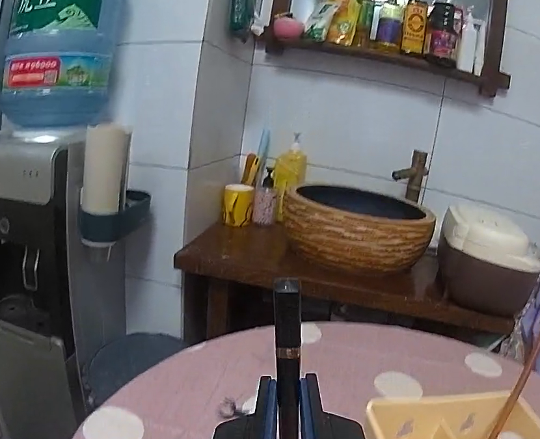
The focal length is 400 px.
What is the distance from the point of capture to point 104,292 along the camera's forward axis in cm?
92.5

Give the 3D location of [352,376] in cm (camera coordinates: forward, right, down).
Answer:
(52.4, 11.6, 21.9)

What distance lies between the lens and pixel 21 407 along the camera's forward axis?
0.86 m

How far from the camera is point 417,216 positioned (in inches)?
39.50

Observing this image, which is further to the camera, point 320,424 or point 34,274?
point 34,274

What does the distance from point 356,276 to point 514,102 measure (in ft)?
2.63

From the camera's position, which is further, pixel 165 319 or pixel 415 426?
pixel 165 319

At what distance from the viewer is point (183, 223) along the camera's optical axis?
951 millimetres

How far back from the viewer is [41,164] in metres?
0.66

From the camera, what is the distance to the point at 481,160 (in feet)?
3.73

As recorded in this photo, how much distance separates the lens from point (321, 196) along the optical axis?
1119 millimetres

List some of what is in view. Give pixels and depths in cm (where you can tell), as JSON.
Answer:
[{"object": "holder", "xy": [460, 438]}, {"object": "black chopstick", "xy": [287, 330], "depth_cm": 10.1}, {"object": "woven-pattern basin", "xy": [359, 229], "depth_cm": 83.3}]

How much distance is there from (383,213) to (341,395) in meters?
0.70

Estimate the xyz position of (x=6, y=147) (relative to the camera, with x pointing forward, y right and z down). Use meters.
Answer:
(0.684, -0.538, -0.171)

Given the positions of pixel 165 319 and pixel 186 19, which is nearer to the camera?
pixel 186 19

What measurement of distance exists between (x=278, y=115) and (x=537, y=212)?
91.2cm

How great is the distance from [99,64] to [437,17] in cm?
89.4

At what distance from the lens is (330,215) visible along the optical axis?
0.85 meters
